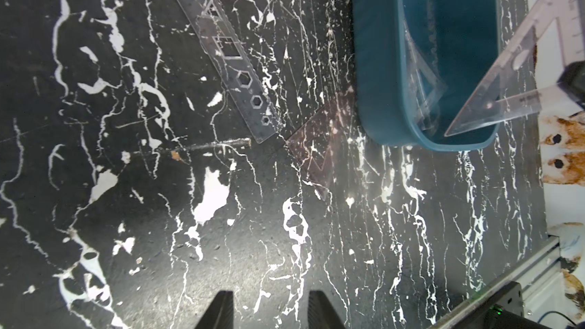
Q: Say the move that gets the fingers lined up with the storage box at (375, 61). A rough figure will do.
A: 4 in right; 3 in up
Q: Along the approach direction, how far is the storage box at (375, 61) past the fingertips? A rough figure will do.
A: 7 in
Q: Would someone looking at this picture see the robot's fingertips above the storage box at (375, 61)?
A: no
